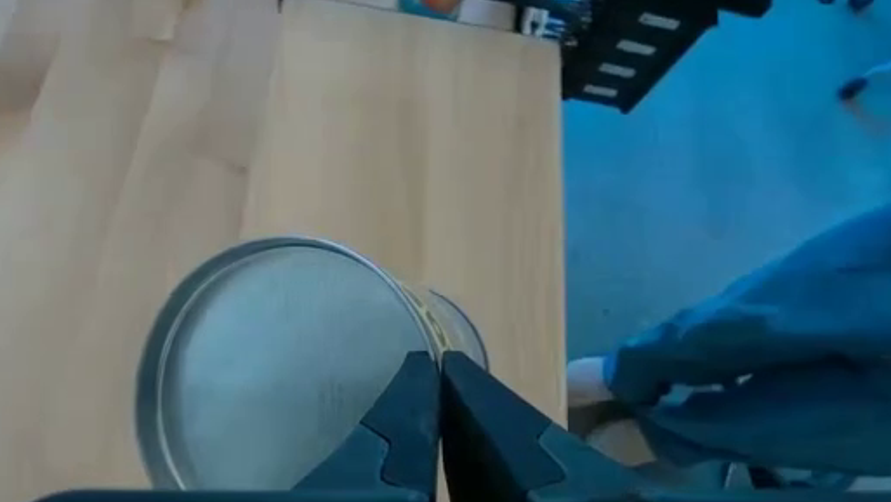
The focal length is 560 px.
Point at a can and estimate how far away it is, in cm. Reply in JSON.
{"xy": [290, 325], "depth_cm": 12.4}
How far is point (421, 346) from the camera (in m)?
0.116
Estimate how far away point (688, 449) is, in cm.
116.1
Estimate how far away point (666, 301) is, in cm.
142.8
